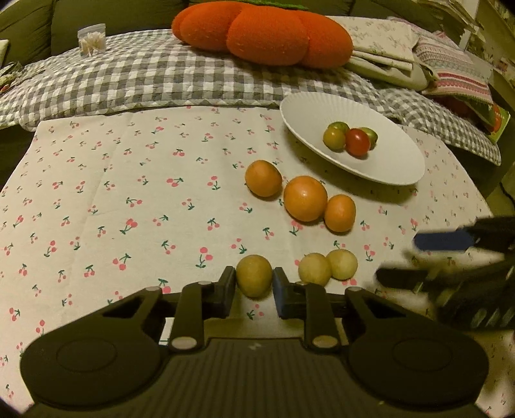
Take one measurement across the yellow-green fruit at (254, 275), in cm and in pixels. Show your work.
Physical size ≈ 2.8 cm
Opposite edges: (254, 254), (254, 297)
Size in the image = 297 - 254 = 43 px
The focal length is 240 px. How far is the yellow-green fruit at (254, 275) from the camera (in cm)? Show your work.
Depth = focal length × physical size / size in the image = 240 × 2.8 / 43 = 15.6 cm
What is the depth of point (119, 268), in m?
0.170
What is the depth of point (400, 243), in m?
0.221
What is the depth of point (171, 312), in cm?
9.5
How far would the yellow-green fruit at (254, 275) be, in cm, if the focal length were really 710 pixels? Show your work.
Depth = focal length × physical size / size in the image = 710 × 2.8 / 43 = 46.2 cm
